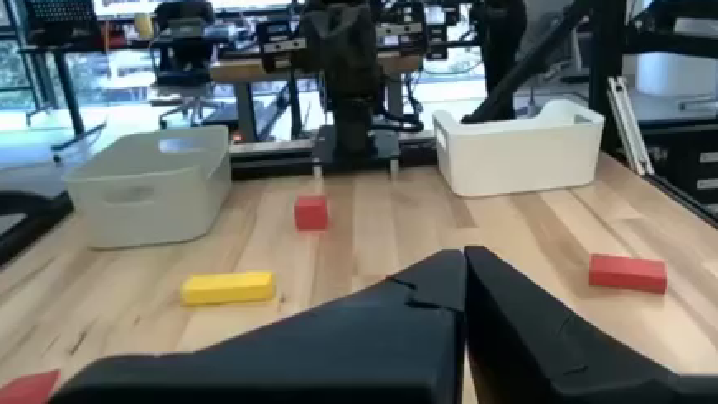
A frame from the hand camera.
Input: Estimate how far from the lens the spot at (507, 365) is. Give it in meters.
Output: Approx. 0.072m.
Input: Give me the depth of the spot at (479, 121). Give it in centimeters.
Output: Approx. 74.5cm.
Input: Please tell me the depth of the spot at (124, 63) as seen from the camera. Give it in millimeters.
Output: Approx. 4005mm.
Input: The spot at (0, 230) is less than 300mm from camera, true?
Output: No.
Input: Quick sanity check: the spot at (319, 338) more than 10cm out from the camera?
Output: No.
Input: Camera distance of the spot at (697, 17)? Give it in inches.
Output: Approx. 29.2in.
